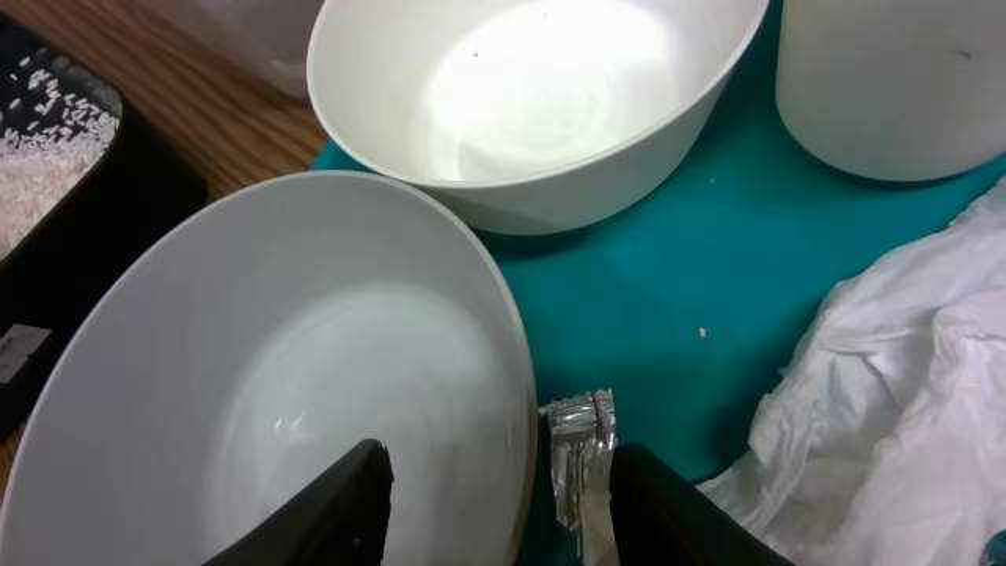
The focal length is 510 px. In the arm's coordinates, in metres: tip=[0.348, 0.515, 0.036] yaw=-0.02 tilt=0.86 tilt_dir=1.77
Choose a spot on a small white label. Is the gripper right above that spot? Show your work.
Small white label: at (29, 335)
Where the gripper would land: (527, 475)
Error right in the image ≈ -0.166 m
Error up in the image ≈ 0.043 m
Image right, in the arm's axes = (cos(yaw), sin(yaw)) = (cos(-0.02), sin(-0.02)) = (1.000, -0.020)
Image up, in the arm's axes = (-sin(yaw), cos(yaw)) = (0.020, 1.000)
Move = error right * image right + error up * image up = -0.166 * (1.000, -0.020) + 0.043 * (0.020, 1.000) = (-0.165, 0.046) m
Goal = tip + move = (0.348, 0.515) + (-0.165, 0.046) = (0.183, 0.561) m
Distance to move = sqrt((-0.165)^2 + 0.046^2) = 0.171 m
Lined up (within 0.02 m)? 0.171 >= 0.02, so no
